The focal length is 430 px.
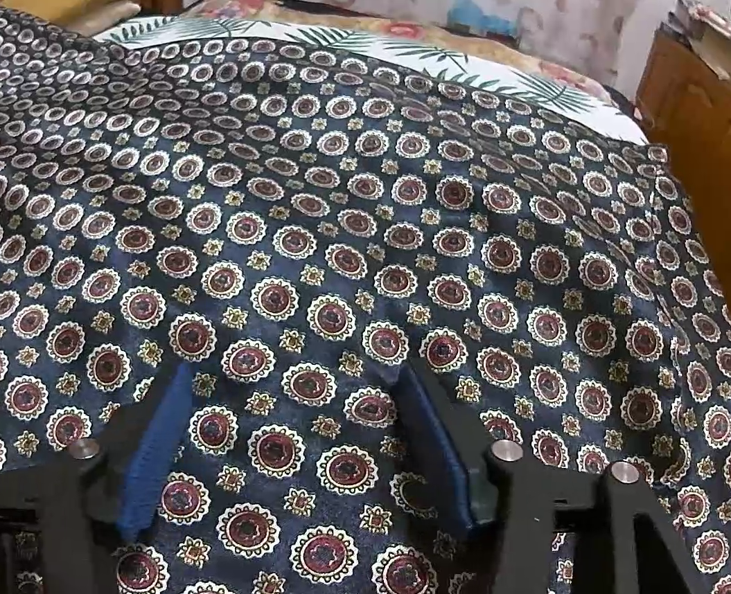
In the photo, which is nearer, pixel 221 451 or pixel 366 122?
pixel 221 451

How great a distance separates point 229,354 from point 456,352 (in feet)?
0.22

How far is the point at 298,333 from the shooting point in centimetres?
12.7

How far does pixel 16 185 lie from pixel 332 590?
0.673 feet

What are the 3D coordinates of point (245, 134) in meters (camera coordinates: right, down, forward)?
(-0.057, -0.079, 0.189)

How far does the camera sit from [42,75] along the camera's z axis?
8.24 inches

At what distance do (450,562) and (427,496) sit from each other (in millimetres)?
19

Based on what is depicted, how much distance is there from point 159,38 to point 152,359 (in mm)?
327

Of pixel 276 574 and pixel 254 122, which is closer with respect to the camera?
pixel 276 574

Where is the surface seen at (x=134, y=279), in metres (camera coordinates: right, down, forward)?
(-0.078, -0.005, 0.128)

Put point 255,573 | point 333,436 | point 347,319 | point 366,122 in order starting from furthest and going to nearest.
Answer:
point 366,122
point 347,319
point 333,436
point 255,573

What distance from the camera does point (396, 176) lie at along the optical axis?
0.571 feet

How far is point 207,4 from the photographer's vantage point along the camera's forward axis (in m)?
1.11

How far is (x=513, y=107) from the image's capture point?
0.21 meters

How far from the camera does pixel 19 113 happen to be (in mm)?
178

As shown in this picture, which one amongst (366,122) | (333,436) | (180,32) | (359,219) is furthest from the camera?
(180,32)

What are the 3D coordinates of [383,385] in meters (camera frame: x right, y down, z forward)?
(0.006, 0.025, 0.120)

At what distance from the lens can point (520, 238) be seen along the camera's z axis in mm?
154

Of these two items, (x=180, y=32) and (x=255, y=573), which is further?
(x=180, y=32)

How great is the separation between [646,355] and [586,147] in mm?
124

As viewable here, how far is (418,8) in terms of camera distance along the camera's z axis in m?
1.65

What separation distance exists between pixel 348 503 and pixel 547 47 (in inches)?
83.47

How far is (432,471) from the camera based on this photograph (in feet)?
0.29
